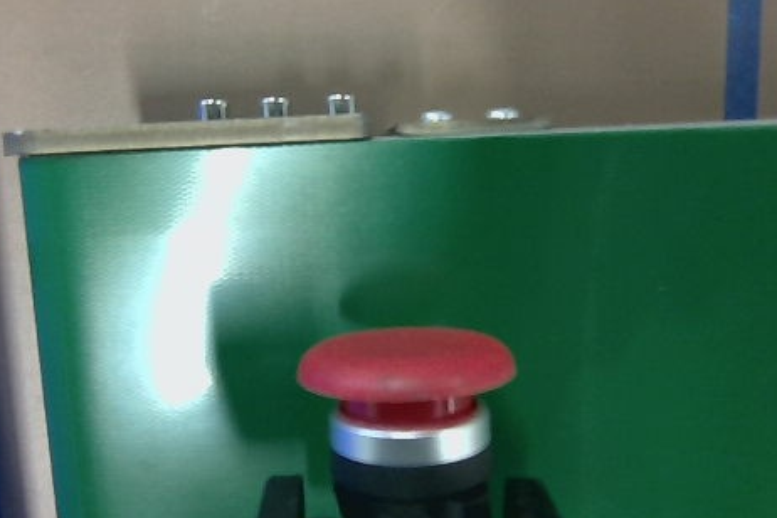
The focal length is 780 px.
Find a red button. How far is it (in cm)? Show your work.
Location: (404, 370)
Edges: (298, 376), (512, 376)
Span in the image = 512 - 298 = 214 px
True span: about 4.0 cm
Depth = focal length * true span / span in the image = 780 * 4.0 / 214 = 14.6 cm
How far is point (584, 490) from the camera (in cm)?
17.9
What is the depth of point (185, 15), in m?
0.233
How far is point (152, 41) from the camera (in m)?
0.234
